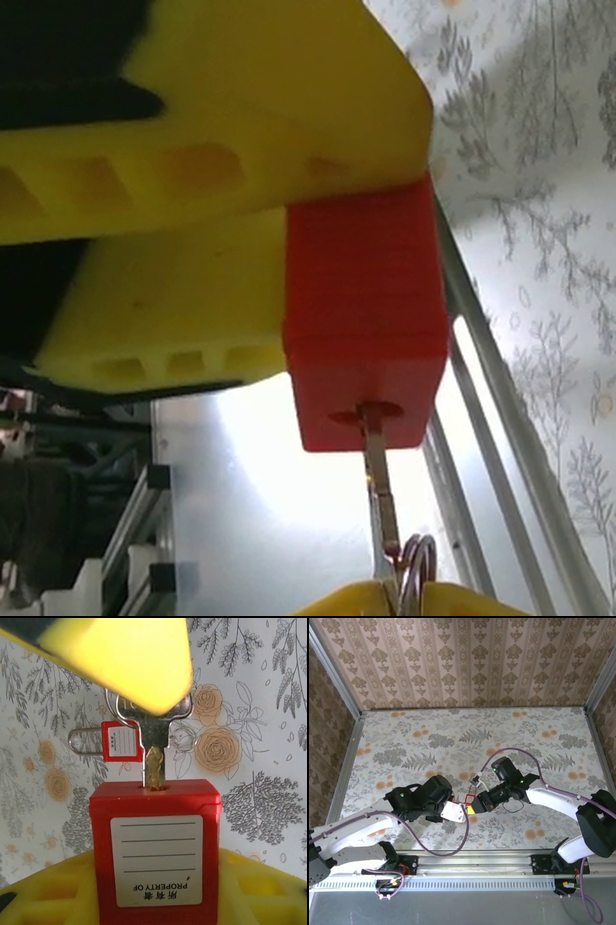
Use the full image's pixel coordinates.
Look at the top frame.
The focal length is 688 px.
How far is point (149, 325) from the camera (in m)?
0.120
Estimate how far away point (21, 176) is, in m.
0.078
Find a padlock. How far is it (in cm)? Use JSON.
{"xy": [365, 315], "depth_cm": 8.2}
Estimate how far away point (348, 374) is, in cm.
8.5
